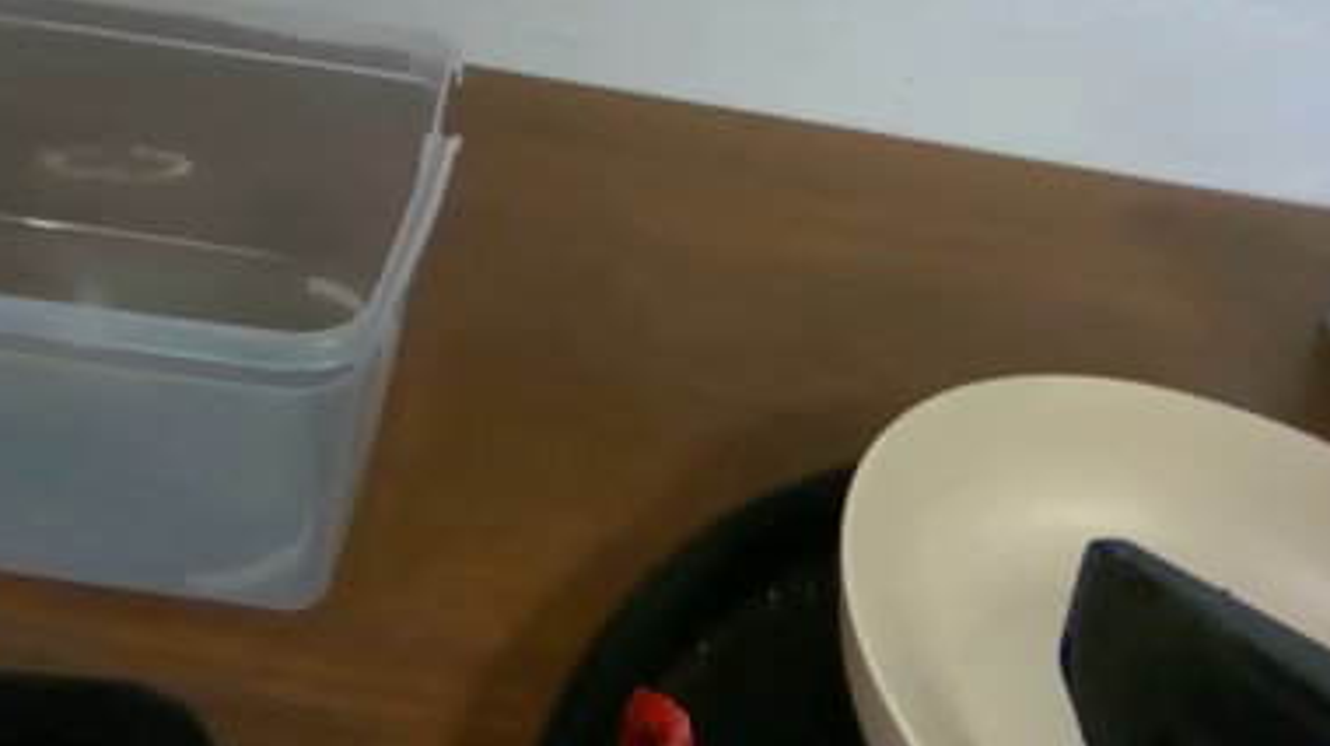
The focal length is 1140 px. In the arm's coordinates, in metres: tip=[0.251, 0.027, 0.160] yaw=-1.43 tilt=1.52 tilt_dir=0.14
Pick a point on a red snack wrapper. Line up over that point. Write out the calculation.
Red snack wrapper: at (656, 744)
Spot straight below the gripper: below the picture
Error right in the picture ≈ 0.048 m
Error up in the picture ≈ 0.092 m
Picture right, in the arm's axes = (cos(yaw), sin(yaw)) = (cos(-1.43), sin(-1.43)) = (0.140, -0.990)
Picture up, in the arm's axes = (-sin(yaw), cos(yaw)) = (0.990, 0.140)
Move = error right * picture right + error up * picture up = 0.048 * (0.140, -0.990) + 0.092 * (0.990, 0.140) = (0.098, -0.035) m
Goal = tip + move = (0.251, 0.027) + (0.098, -0.035) = (0.349, -0.008) m
Distance to move = sqrt(0.098^2 + (-0.035)^2) = 0.104 m
Lined up before the move (within 0.02 m)? 0.104 >= 0.02, so no
